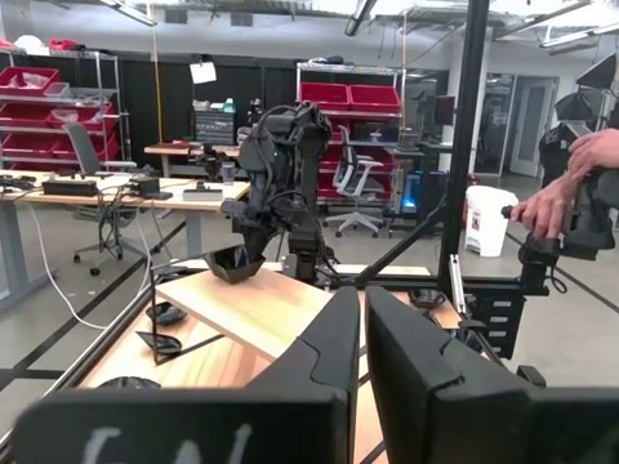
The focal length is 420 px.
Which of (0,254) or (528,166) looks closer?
(0,254)

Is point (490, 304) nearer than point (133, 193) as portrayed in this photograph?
Yes

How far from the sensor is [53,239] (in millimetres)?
3686

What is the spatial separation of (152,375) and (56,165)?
4281 mm

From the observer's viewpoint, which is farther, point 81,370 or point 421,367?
point 81,370

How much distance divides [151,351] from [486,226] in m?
3.27

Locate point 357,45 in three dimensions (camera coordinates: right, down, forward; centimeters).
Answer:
(55.3, -211.7, 472.7)

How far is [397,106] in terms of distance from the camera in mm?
4433

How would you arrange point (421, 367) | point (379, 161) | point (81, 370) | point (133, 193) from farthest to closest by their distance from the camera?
point (379, 161) > point (133, 193) > point (81, 370) > point (421, 367)

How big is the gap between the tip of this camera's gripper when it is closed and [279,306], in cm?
55.5

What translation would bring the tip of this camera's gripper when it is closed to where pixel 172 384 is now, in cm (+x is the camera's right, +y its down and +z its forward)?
(-23.8, 22.9, 57.6)

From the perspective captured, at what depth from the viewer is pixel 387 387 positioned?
8.3 cm

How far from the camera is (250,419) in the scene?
0.04 meters

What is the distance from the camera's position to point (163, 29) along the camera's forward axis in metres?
4.62

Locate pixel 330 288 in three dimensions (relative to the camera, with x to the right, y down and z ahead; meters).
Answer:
(0.056, 0.144, 1.070)

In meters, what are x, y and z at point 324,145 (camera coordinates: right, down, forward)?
(0.036, -0.208, 0.999)

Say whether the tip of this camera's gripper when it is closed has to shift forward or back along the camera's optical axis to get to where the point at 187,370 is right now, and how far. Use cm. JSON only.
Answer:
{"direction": "forward", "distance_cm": 61.1}

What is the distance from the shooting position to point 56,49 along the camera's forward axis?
13.976 feet

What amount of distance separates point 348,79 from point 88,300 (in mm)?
3381

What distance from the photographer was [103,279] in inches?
119.37

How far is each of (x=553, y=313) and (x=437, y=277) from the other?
2151mm

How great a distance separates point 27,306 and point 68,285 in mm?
307

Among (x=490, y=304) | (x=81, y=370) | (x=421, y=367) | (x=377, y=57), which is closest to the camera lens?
(x=421, y=367)

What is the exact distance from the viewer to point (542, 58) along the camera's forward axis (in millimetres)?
4831

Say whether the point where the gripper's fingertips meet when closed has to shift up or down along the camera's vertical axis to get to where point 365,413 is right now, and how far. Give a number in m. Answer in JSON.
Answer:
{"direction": "down", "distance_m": 0.265}

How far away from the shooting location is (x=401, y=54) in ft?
15.64

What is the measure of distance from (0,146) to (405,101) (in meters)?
4.25
